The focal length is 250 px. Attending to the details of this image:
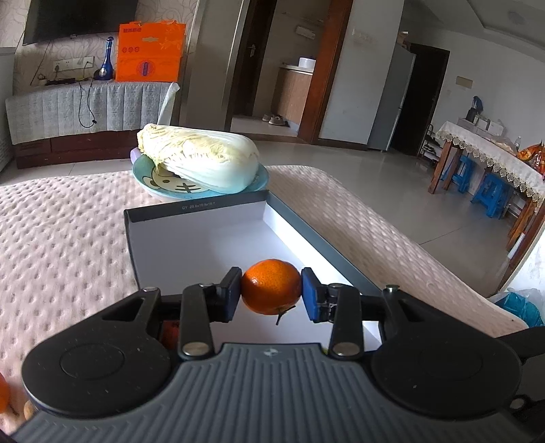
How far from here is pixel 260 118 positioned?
328.1 cm

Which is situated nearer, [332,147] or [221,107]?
[221,107]

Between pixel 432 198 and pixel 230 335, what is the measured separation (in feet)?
8.648

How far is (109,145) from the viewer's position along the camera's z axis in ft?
4.350

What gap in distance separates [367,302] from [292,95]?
3.281 metres

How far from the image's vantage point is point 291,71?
115.27 inches

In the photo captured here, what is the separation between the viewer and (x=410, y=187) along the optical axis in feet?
7.581

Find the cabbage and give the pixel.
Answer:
(201, 154)

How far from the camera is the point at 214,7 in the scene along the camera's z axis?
142.1 centimetres

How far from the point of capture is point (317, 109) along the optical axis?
2.419 m

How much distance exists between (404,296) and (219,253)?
0.200 m

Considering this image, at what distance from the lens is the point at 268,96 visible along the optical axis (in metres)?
3.279

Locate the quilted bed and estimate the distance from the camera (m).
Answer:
(61,238), 0.212 m

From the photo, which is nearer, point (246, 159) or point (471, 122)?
point (246, 159)

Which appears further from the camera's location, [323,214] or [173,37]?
[173,37]

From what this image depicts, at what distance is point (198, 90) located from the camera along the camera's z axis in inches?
69.25

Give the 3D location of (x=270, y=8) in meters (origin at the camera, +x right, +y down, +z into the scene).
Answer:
(-0.016, -2.674, 2.515)

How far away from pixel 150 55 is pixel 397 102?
295.7 centimetres

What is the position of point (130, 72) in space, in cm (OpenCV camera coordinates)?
(-84.6, -84.5, 117.6)
